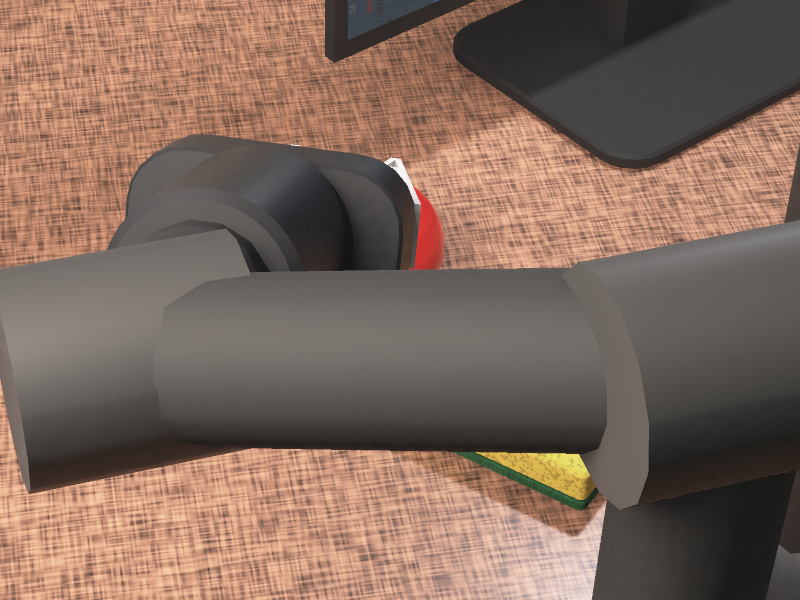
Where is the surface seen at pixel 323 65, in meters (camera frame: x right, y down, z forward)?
(-0.047, -0.143, 1.285)

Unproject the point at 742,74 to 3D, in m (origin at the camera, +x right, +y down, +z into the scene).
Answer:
(0.206, -0.136, 1.270)

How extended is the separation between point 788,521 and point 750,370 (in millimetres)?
252

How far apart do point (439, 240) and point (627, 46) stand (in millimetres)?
268

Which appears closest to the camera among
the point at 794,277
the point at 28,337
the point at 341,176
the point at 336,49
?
the point at 794,277

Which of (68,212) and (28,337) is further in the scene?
(68,212)

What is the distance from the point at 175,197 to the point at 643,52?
2.394 feet

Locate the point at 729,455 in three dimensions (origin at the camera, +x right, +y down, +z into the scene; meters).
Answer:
(0.072, 0.034, 0.461)

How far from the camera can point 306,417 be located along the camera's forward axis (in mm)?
501

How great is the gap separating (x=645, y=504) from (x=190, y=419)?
11.1 centimetres

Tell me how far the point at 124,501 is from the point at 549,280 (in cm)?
55.1

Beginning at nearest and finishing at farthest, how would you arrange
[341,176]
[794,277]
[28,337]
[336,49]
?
[794,277] < [28,337] < [341,176] < [336,49]

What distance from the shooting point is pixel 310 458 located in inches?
40.45

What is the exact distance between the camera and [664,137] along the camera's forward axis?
1.219 meters

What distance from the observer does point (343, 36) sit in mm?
1104

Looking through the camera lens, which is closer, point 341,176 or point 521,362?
point 521,362

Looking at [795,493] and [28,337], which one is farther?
[795,493]

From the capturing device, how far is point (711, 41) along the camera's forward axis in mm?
1297

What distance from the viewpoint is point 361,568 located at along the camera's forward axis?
38.33 inches

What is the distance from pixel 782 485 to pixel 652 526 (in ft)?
0.104

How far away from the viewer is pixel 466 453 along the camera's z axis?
1026 millimetres

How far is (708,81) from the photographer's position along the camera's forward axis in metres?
1.264

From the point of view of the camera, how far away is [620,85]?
125.8cm
